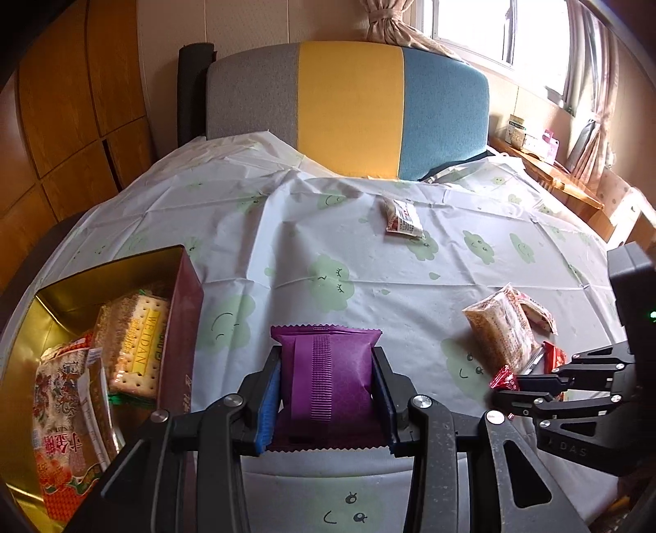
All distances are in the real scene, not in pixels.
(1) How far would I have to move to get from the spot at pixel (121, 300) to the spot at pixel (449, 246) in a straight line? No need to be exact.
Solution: The spot at pixel (121, 300) and the spot at pixel (449, 246) sit about 38cm from each other.
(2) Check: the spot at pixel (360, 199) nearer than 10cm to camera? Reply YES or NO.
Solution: NO
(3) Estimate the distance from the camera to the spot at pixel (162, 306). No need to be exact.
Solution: The camera's distance to the spot at pixel (162, 306) comes out to 17cm.
